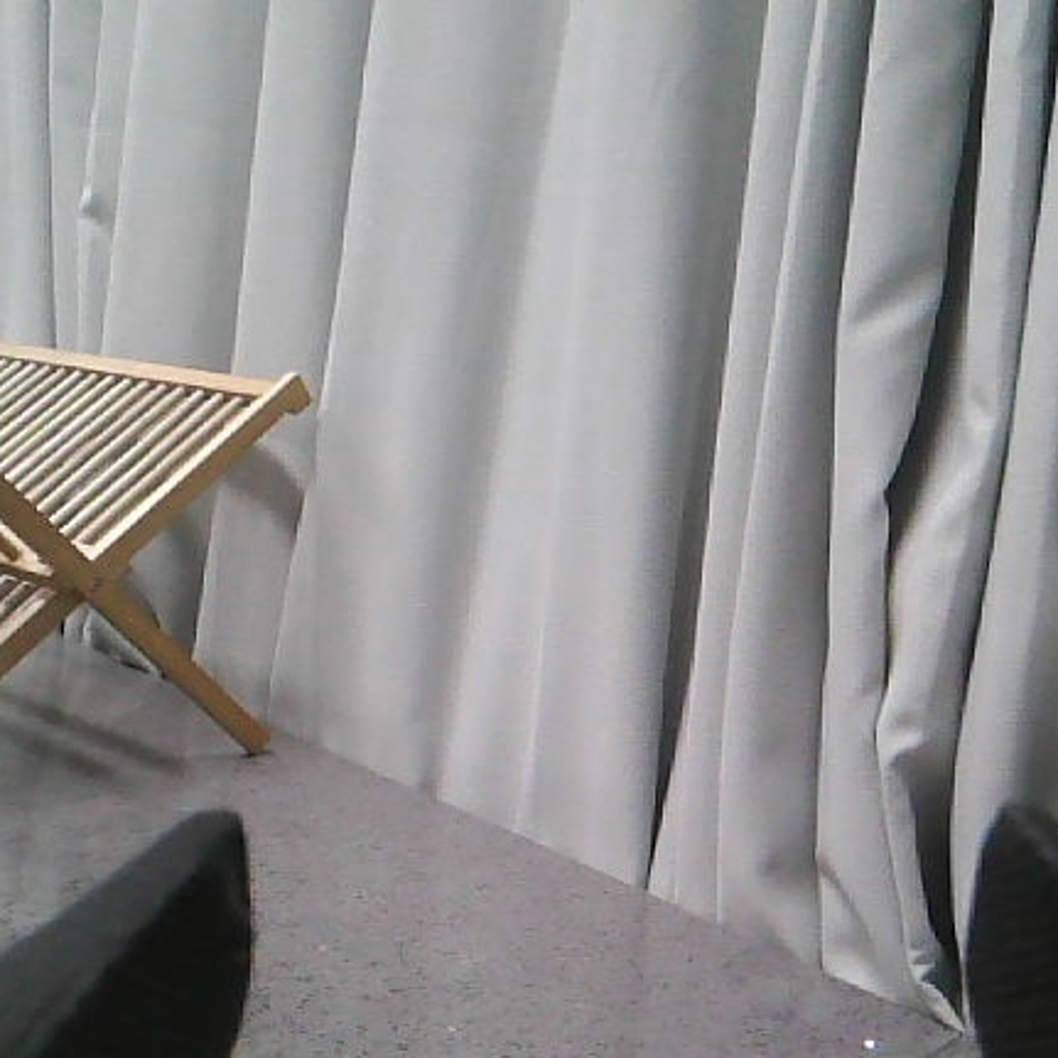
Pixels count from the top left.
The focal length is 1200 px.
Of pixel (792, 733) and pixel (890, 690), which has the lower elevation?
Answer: pixel (792, 733)
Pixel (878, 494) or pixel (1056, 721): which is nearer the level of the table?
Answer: pixel (1056, 721)
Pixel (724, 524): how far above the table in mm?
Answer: 223 mm
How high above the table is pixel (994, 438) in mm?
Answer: 287 mm
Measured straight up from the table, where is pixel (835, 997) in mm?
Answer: 0 mm
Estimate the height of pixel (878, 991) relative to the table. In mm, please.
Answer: 0 mm
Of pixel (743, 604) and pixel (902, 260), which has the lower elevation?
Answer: pixel (743, 604)
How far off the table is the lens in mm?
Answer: 280 mm
